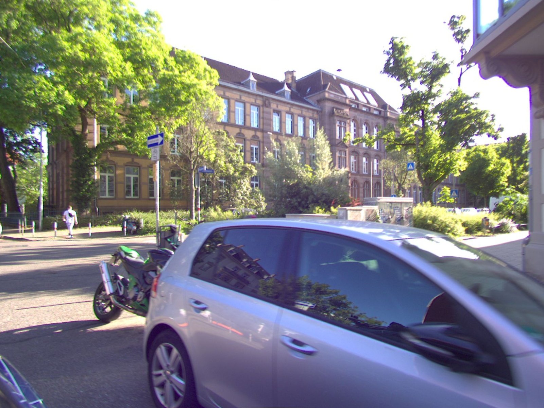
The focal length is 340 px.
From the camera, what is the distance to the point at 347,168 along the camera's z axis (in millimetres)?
10572

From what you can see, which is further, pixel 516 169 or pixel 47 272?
pixel 516 169

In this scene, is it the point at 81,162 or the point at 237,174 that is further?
the point at 237,174

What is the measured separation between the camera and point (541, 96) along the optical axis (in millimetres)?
5688

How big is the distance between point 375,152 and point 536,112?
2075 inches

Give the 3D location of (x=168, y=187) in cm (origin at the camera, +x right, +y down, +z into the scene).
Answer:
(-1057, -163, 3483)

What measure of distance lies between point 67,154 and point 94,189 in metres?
7.65

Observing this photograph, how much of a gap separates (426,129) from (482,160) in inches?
359

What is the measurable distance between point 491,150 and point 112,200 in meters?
33.9

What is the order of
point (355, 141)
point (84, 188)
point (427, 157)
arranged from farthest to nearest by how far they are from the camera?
point (84, 188)
point (355, 141)
point (427, 157)

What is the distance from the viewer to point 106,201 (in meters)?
31.2

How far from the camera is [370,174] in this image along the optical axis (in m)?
55.7

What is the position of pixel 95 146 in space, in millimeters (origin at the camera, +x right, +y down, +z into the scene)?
(-15802, -5055, 30640)

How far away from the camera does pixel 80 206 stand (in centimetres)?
2647

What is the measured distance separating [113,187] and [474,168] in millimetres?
36497

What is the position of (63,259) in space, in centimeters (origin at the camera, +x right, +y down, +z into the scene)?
(-607, 159, 1000)

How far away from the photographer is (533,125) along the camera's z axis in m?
6.36

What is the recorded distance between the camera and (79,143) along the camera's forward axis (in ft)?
85.9

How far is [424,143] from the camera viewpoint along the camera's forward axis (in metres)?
23.5

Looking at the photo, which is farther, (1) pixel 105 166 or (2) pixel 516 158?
(2) pixel 516 158

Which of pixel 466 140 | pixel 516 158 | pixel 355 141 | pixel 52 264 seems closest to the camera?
pixel 52 264

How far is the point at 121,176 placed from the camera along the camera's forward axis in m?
32.1

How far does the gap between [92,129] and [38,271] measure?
2558 cm
